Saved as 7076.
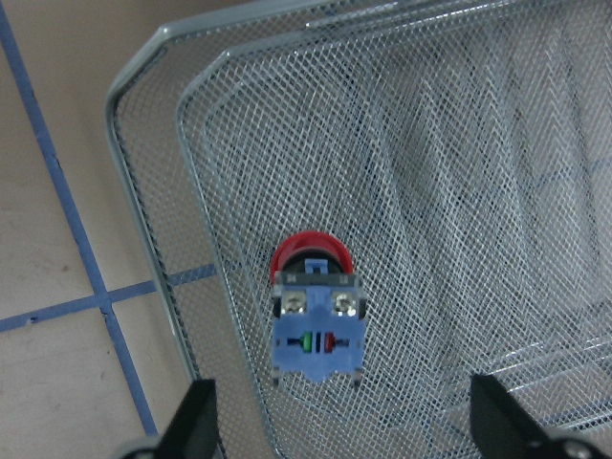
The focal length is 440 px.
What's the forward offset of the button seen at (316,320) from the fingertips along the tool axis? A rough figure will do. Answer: Approximately 57 mm.
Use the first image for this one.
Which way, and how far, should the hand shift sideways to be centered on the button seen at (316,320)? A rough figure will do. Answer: Estimate: 8 mm to the left.
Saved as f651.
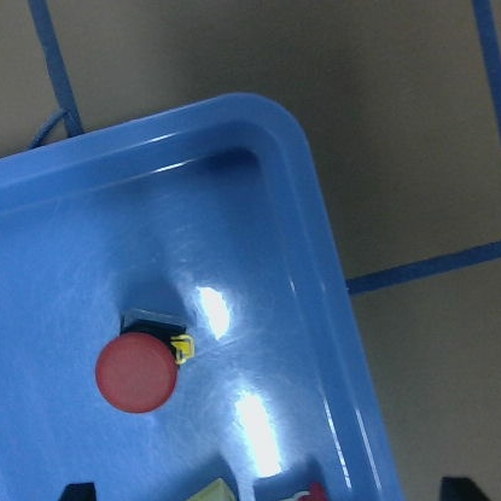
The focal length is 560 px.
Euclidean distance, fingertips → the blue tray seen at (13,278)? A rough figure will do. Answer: I estimate 218 mm.
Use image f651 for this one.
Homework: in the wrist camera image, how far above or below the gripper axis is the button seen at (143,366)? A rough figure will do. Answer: I'd say 13 mm up.
